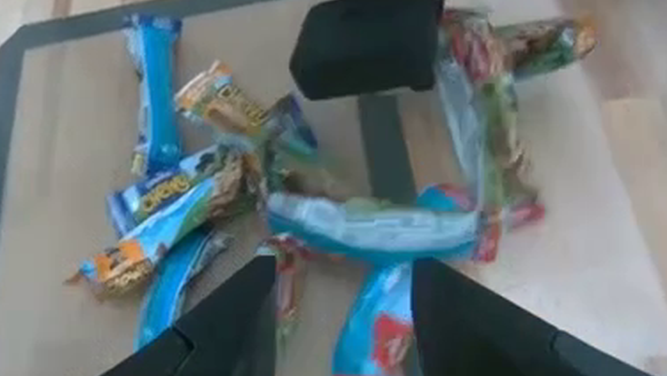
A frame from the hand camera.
Prompt: What's the camera's distance to the spot at pixel x=360, y=233? Answer in a sentence.
Response: I'd say 29.7 centimetres.

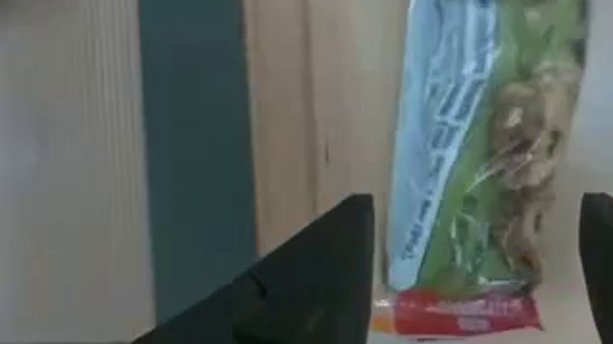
Prompt: What's the camera's distance to the spot at pixel x=385, y=335? Answer in a sentence.
Response: I'd say 15.6 centimetres.

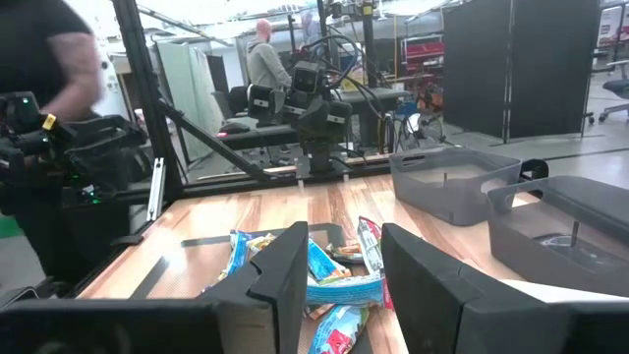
Prompt: What's the camera's distance to the spot at pixel x=556, y=260? Answer in a sentence.
Response: I'd say 30.9 centimetres.

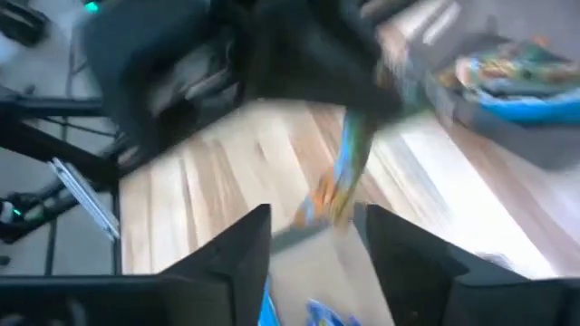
Prompt: What's the camera's distance to the spot at pixel x=531, y=23? Answer in a sentence.
Response: I'd say 33.1 centimetres.

